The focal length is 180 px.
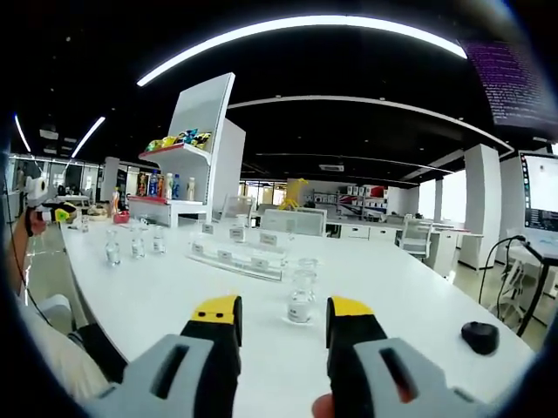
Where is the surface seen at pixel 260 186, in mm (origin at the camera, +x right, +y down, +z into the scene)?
(-834, -732, 5764)

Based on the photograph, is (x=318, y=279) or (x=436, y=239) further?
(x=436, y=239)

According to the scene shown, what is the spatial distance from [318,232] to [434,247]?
218.6 centimetres

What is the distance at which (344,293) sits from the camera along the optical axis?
0.400 metres

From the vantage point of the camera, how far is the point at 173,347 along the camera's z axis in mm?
44

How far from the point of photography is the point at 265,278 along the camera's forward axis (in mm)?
470

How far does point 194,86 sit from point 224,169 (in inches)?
82.57

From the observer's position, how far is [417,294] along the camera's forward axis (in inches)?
13.84

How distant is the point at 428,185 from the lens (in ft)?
15.755

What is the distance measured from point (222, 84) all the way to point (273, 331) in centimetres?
173.9

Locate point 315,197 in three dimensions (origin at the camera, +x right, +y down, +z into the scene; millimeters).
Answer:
(901, -399, 5757)

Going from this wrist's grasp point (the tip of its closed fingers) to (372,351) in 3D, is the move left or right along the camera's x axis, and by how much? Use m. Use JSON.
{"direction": "right", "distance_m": 0.020}

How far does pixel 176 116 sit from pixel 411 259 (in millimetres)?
2217

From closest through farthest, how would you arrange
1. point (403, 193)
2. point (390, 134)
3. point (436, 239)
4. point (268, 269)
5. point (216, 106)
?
point (268, 269), point (216, 106), point (436, 239), point (390, 134), point (403, 193)

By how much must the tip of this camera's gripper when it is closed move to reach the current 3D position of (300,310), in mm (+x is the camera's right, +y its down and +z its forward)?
(11, 110, 142)

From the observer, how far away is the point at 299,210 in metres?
2.468

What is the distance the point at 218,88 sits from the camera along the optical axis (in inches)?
50.71

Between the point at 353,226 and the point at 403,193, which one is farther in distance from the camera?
the point at 403,193

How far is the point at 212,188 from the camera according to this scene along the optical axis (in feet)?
4.338

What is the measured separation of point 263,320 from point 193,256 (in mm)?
379

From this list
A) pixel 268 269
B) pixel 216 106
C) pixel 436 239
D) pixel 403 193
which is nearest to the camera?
pixel 268 269

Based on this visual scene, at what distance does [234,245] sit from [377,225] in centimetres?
246.8

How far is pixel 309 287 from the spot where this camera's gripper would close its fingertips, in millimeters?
177

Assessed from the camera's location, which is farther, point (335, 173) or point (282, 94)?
point (335, 173)

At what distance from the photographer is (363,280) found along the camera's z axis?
47.7 centimetres

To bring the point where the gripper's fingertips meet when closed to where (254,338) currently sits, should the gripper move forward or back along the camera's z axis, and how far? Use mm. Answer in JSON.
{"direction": "forward", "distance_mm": 96}

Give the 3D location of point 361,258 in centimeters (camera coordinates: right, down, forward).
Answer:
(32.2, 20.9, 72.8)
